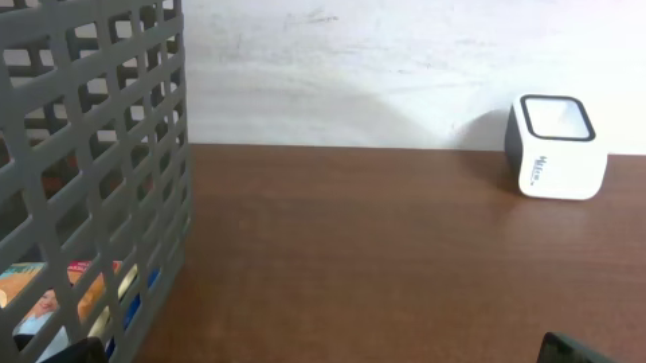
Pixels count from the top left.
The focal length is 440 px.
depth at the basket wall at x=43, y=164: 0.169 m
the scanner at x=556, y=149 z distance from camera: 0.478 m
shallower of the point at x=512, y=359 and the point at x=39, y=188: The point at x=39, y=188
